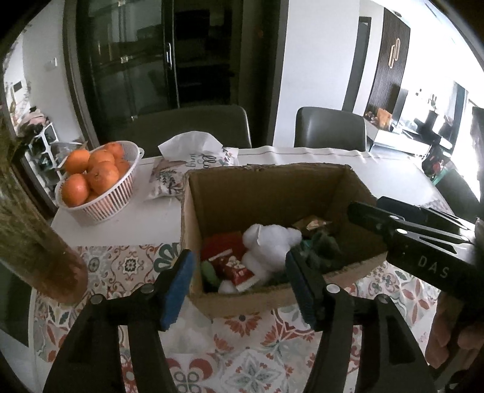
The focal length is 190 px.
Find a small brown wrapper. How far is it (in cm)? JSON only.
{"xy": [312, 224], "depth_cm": 26.9}
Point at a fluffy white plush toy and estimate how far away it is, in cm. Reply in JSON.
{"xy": [269, 242], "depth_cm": 21.0}
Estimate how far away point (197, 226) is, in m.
0.270
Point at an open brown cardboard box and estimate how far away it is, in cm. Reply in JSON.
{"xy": [266, 184], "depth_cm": 24.6}
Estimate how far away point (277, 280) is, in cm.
20.7
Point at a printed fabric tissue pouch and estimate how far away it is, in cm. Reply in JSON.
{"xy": [194, 163], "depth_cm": 37.5}
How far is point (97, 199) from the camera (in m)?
0.284
